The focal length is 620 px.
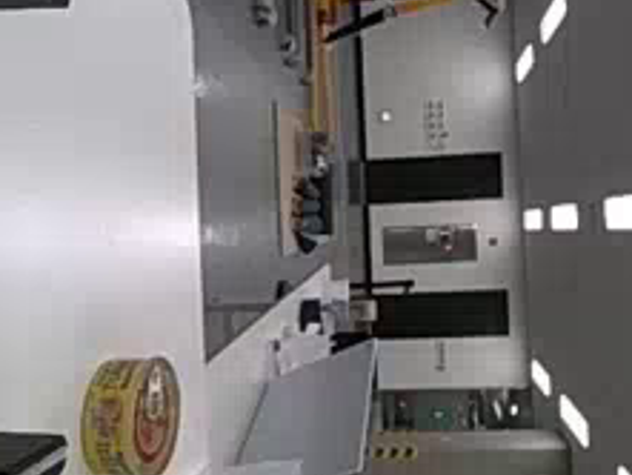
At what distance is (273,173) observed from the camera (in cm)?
447.2

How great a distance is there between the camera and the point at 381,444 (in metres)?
8.116

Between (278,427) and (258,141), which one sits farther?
(258,141)

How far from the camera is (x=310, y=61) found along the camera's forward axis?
5.927 metres

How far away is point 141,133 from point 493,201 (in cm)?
1027.5

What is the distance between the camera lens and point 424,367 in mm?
10658

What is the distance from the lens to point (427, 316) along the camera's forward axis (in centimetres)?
1062.4

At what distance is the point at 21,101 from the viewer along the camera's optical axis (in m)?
0.339

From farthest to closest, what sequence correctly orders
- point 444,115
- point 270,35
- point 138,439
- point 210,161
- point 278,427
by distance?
point 444,115 > point 270,35 > point 210,161 > point 278,427 > point 138,439

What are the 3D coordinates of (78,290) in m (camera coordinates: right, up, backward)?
(-0.143, -0.032, -0.388)

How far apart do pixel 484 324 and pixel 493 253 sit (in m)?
1.236

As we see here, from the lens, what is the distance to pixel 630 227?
502.1cm

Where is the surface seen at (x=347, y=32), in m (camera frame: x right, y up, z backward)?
(0.333, 2.124, -6.347)

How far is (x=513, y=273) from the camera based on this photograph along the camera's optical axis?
10278 mm

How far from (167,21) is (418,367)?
34.833 feet

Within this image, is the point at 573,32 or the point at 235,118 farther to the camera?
the point at 573,32

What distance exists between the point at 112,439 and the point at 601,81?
6.268 meters

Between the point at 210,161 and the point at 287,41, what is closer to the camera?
the point at 210,161

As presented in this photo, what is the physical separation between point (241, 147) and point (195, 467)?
3.389 meters

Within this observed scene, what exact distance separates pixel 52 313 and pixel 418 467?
26.558 ft

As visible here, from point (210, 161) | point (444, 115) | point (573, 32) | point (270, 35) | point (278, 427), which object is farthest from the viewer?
point (444, 115)

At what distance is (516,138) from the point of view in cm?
1003.6

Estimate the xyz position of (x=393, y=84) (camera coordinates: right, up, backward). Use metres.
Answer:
(1.317, 2.594, -10.340)
